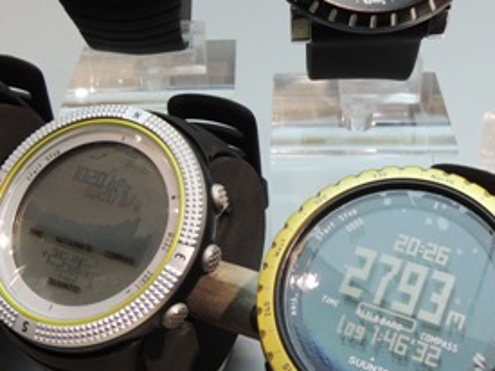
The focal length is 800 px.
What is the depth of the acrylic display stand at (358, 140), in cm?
21.7
